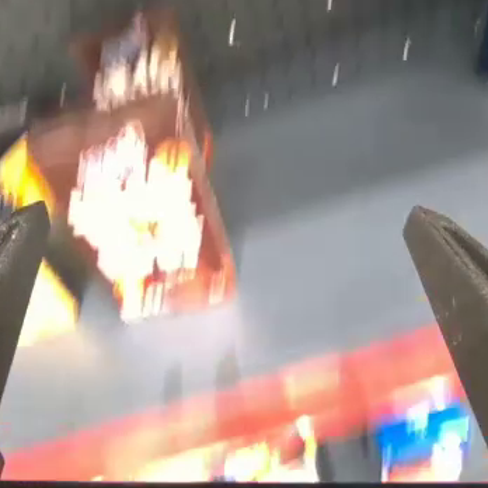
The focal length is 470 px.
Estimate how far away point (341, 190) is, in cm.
37.5
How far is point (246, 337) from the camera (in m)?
0.30
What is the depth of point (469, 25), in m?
0.46
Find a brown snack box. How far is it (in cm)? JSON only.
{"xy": [121, 163], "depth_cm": 24.5}
